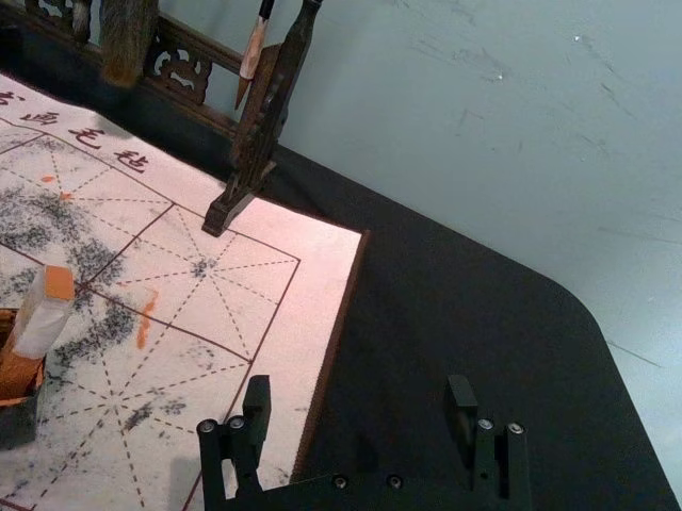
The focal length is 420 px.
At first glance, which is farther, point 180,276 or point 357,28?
point 357,28

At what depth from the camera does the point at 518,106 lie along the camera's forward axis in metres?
0.376

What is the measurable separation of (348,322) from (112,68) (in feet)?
0.749

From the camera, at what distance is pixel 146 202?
0.952 feet

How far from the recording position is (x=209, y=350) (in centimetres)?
22.8

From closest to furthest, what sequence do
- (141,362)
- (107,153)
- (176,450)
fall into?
(176,450) < (141,362) < (107,153)

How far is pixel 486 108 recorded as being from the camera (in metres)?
0.381

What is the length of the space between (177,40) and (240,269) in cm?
15.8

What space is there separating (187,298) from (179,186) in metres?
0.108

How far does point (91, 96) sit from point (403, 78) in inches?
10.69

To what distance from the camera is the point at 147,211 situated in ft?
0.935

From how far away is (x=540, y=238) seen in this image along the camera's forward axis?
1.457 feet

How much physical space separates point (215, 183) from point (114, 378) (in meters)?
0.182

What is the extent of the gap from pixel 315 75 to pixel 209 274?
0.227 m

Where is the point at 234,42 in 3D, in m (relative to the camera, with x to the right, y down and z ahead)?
(-0.097, -0.201, 0.391)

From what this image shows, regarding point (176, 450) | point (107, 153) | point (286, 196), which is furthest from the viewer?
point (286, 196)

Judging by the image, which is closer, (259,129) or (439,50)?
(259,129)

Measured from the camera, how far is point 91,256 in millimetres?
241

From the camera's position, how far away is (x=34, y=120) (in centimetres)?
30.3

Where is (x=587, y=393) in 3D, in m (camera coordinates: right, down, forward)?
(0.205, 0.113, 0.341)

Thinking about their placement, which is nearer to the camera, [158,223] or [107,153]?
[158,223]

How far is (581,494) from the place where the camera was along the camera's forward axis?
0.858ft

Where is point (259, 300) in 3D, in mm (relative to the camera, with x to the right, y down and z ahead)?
(-50, 29, 268)
